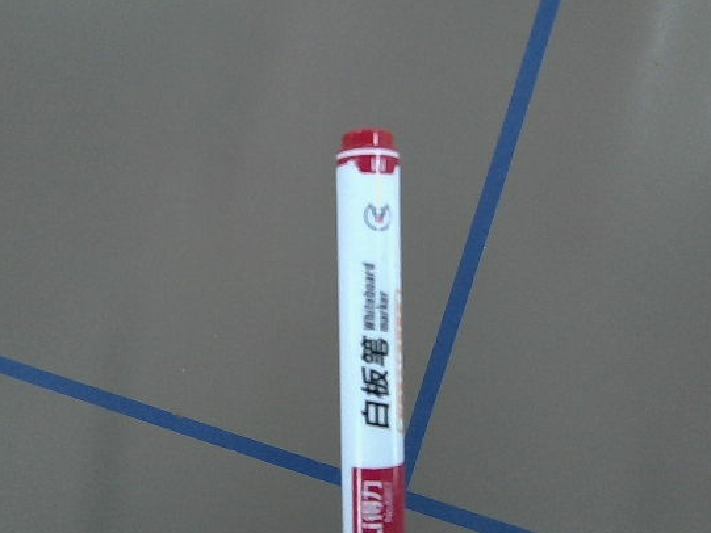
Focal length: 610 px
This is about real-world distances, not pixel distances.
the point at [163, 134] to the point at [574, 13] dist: 23.6 centimetres
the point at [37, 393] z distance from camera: 35.9 centimetres
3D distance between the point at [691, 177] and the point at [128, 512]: 36.9 centimetres
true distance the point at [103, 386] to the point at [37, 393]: 4.2 centimetres
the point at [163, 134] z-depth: 34.8 centimetres
